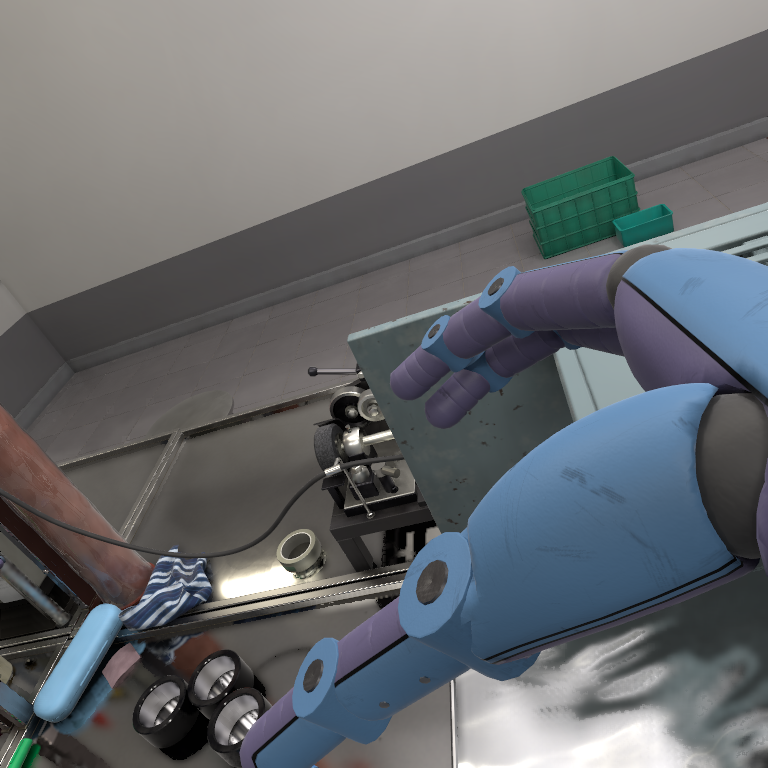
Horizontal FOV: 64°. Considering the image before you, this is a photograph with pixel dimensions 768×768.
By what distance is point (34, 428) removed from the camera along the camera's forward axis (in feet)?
12.205

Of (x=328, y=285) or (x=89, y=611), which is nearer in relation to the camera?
(x=89, y=611)

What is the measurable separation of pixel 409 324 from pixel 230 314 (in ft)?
11.741

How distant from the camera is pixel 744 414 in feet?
0.260

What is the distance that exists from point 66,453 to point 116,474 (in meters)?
2.327

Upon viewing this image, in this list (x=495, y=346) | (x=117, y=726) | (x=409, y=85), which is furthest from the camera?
(x=409, y=85)

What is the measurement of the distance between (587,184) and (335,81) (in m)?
1.378

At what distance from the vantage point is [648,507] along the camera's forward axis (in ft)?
0.265

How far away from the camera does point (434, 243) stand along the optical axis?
3553mm

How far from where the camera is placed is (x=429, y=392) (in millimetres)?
537

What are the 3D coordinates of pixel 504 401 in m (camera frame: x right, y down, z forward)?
(0.106, 0.015, 0.537)

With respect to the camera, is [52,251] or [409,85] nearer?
[409,85]

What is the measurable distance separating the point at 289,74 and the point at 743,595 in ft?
10.565

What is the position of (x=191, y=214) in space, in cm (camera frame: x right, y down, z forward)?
(-112.1, -98.7, 355.9)

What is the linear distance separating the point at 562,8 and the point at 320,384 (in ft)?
6.874

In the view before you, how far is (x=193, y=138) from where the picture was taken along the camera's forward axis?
331.2 cm

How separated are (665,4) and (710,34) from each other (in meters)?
0.268

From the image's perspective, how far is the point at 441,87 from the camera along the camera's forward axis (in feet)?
10.146

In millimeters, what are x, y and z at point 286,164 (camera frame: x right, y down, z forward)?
(-536, -1207, 3361)

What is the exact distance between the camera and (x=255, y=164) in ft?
11.061

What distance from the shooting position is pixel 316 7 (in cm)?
292.7

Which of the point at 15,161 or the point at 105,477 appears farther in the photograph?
the point at 15,161

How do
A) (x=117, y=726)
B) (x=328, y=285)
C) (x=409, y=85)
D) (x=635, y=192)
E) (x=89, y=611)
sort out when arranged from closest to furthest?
(x=117, y=726)
(x=89, y=611)
(x=635, y=192)
(x=409, y=85)
(x=328, y=285)
